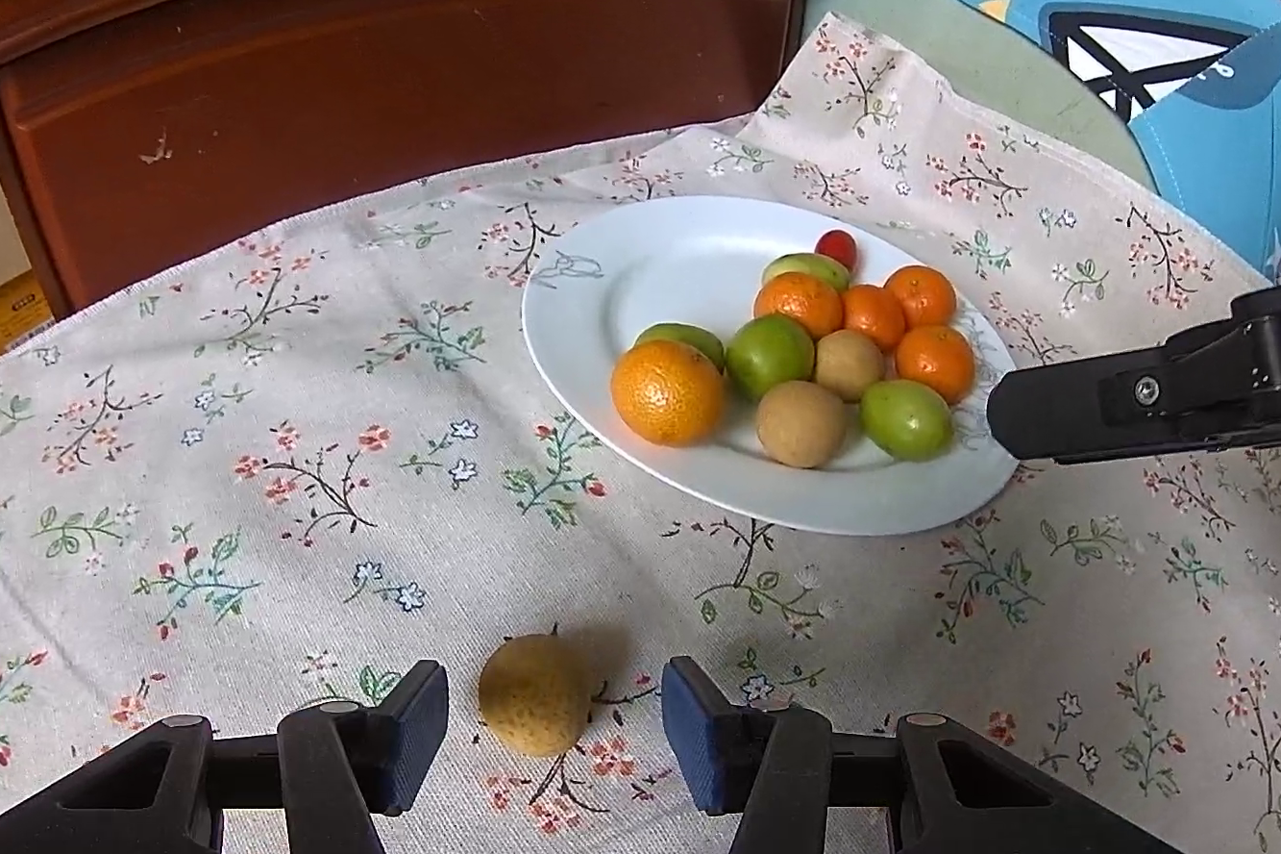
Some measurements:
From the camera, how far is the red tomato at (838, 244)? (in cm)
About 29.1 centimeters

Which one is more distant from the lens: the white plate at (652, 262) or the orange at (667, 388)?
The white plate

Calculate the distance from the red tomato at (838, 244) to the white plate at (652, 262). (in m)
About 0.086 meters

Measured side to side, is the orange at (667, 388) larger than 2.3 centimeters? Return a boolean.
True

